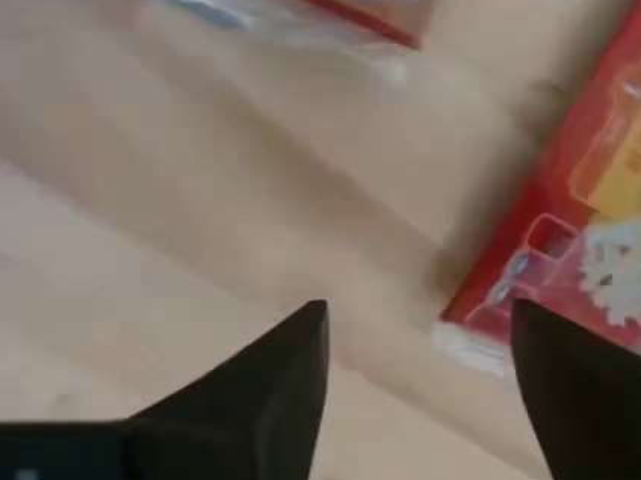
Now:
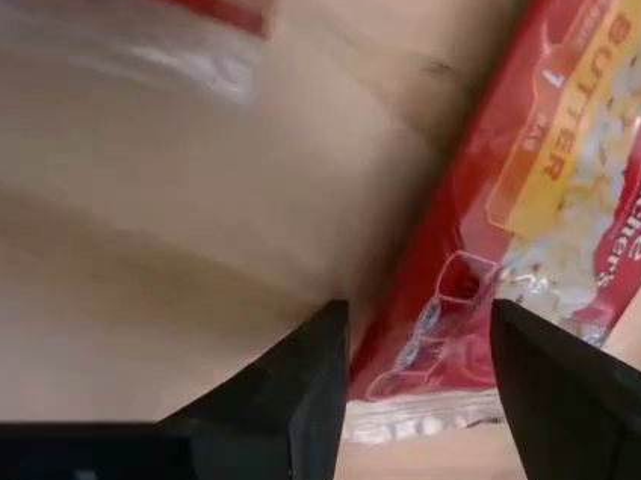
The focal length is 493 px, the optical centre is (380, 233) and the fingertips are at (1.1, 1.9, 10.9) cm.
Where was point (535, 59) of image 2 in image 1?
[614, 74]
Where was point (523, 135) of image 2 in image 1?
[604, 131]
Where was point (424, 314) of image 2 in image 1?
[513, 260]
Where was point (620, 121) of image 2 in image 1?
out of view
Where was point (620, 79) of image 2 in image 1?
out of view
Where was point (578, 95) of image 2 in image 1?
out of view
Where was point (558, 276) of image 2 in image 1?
out of view
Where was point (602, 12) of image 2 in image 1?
out of view
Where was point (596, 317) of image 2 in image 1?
out of view
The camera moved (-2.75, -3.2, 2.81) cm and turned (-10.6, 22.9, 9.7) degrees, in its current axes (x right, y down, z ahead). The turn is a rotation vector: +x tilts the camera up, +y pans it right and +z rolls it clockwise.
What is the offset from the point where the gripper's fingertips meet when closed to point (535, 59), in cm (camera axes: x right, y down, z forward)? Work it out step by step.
Same point in image 1: (614, 74)
Lens distortion: small
Corrected for the turn = (614, 74) rotated by (10.6, -22.9, -9.7) degrees = (375, -36)
Parallax in x = 375 - 535 = -160 px
Pixels from centre = 375 - 380 = -5 px
Depth = (focal length * move right - pixels from centre * move ahead) / parallax = (493 * (-2.75) - (-5) * 2.81) / (-160) = (-1355.75 - (-14.05)) / (-160) = -1341.7 / (-160) = 8.4 cm
Right of the camera = (x - centre x) * depth / focal length = (535 - 380) * 8.4 / 493 = 2.6 cm
Down from the camera = (y - centre y) * depth / focal length = (59 - 233) * 8.4 / 493 = -3.0 cm
From the fingertips = (right, down, depth) - fingertips = (2.6, -3.0, 8.4) - (1.1, 1.9, 10.9) = (1.5, -4.9, -2.5) cm
Is that point where the fingertips would close? no
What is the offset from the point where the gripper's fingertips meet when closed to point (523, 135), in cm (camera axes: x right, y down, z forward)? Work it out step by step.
Same point in image 1: (604, 131)
Lens distortion: small
Corrected for the turn = (604, 131) rotated by (10.6, -22.9, -9.7) degrees = (373, 24)
Parallax in x = 373 - 523 = -150 px
Pixels from centre = 373 - 380 = -7 px
Depth = (focal length * move right - pixels from centre * move ahead) / parallax = (493 * (-2.75) - (-7) * 2.81) / (-150) = (-1355.75 - (-19.67)) / (-150) = -1336.08 / (-150) = 8.9 cm
Right of the camera = (x - centre x) * depth / focal length = (523 - 380) * 8.9 / 493 = 2.6 cm
Down from the camera = (y - centre y) * depth / focal length = (135 - 233) * 8.9 / 493 = -1.8 cm
From the fingertips = (right, down, depth) - fingertips = (2.6, -1.8, 8.9) - (1.1, 1.9, 10.9) = (1.5, -3.7, -2.0) cm
Is that point where the fingertips would close? no
